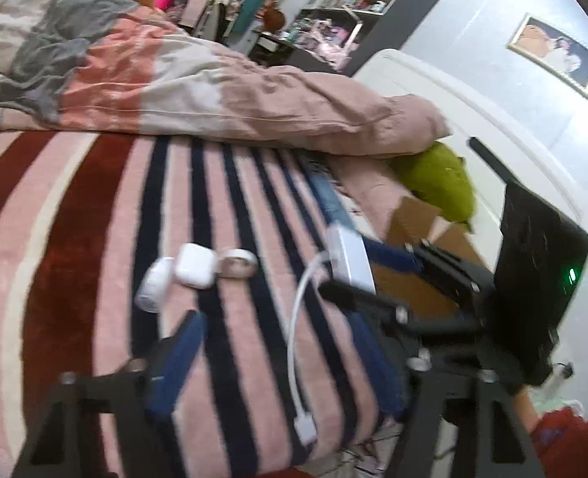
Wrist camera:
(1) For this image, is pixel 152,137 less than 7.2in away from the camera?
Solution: no
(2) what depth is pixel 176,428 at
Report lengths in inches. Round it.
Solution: 6in
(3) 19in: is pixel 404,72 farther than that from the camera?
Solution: yes
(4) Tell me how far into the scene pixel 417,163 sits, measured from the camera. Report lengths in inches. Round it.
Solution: 29in
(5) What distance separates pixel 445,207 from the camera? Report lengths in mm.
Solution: 715mm
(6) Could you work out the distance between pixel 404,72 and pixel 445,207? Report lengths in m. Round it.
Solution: 0.86m
